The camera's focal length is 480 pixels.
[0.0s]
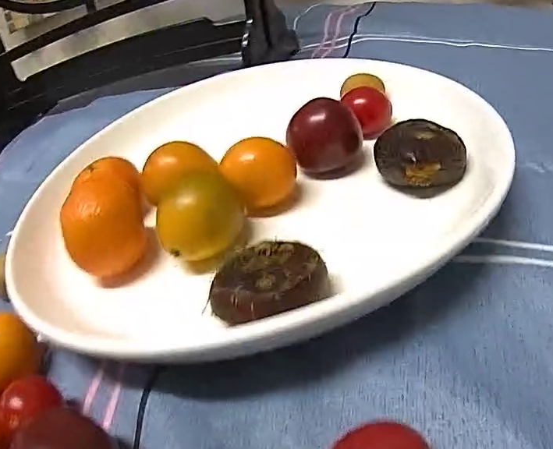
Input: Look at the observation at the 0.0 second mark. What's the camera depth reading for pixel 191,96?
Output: 13.2 inches
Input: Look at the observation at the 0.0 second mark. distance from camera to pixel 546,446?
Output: 4.5 inches
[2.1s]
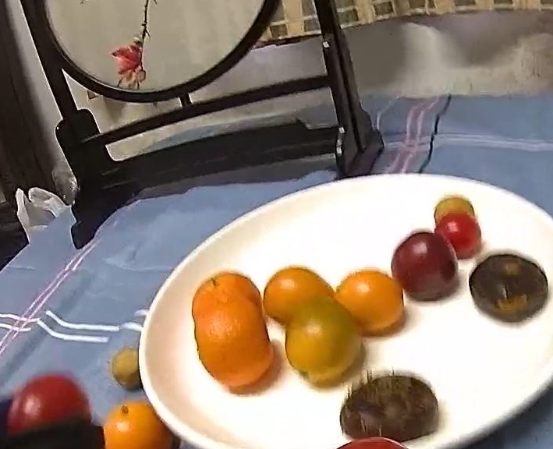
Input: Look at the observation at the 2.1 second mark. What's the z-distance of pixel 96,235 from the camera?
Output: 22.6 inches
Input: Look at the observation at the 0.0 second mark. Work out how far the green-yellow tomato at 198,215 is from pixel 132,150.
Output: 5.8 inches
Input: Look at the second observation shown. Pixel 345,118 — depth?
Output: 17.2 inches
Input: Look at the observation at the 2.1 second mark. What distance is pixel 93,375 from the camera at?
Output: 12.3 inches
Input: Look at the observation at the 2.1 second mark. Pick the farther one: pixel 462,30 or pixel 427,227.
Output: pixel 462,30
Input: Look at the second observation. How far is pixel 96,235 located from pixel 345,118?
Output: 13.1 inches
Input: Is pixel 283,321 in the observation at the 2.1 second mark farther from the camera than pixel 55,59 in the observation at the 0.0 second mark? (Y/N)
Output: N
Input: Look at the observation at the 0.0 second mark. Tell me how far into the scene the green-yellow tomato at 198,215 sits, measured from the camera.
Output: 7.6 inches
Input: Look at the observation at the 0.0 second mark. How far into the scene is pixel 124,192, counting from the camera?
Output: 8.2 inches
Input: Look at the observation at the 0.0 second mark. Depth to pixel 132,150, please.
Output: 12.4 inches
